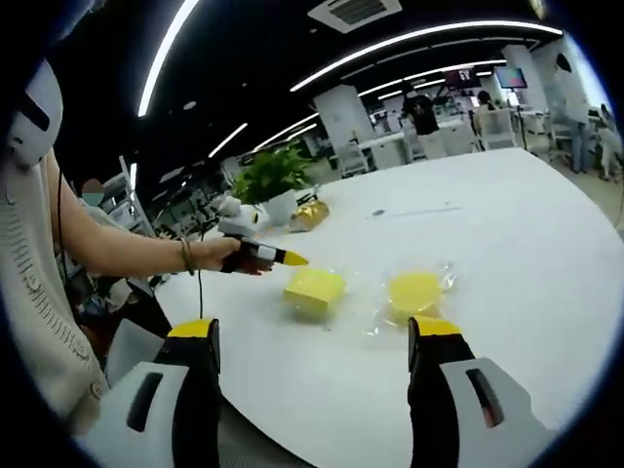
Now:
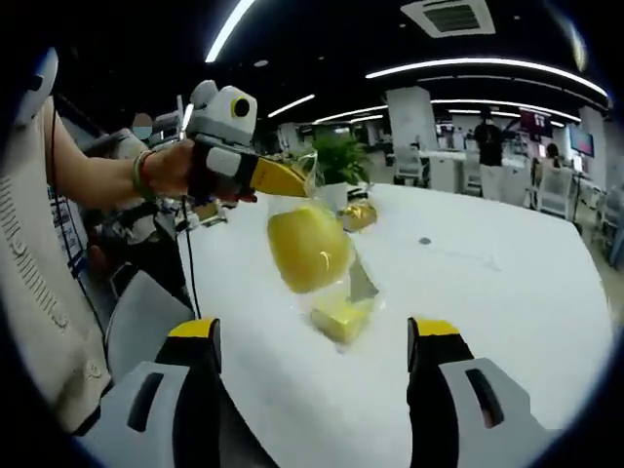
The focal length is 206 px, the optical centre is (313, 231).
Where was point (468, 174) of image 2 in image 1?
[410, 148]
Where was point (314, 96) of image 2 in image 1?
[246, 124]
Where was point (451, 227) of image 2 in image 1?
[401, 193]
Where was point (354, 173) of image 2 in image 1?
[296, 178]
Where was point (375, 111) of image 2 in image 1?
[308, 122]
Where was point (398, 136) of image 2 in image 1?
[335, 138]
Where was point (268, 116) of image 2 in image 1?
[209, 157]
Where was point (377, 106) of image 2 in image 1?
[309, 116]
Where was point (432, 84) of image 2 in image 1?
[355, 78]
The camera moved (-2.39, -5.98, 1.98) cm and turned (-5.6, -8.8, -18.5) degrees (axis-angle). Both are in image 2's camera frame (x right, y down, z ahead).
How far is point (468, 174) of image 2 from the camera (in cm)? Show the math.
Same point in image 1: (410, 148)
Lens distortion: too large to triangulate
Estimated depth ≈ 228.8 cm
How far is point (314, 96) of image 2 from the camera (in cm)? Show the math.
Same point in image 1: (246, 124)
Lens distortion: too large to triangulate
Estimated depth ≈ 461.4 cm
